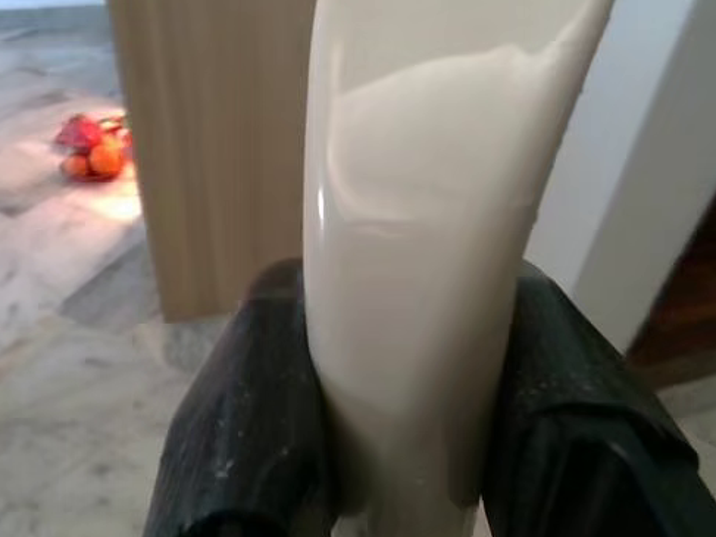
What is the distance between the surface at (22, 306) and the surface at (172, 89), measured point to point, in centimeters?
The straight-line distance between the surface at (22, 306) and the surface at (172, 89) is 58 centimeters.
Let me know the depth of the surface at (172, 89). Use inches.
Along the camera's viewing axis, the surface at (172, 89) is 34 inches out.
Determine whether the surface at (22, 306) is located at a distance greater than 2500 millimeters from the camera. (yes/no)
no
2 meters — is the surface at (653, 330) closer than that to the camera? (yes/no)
yes
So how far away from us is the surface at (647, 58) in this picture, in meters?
The surface at (647, 58) has a depth from the camera of 0.60 meters.
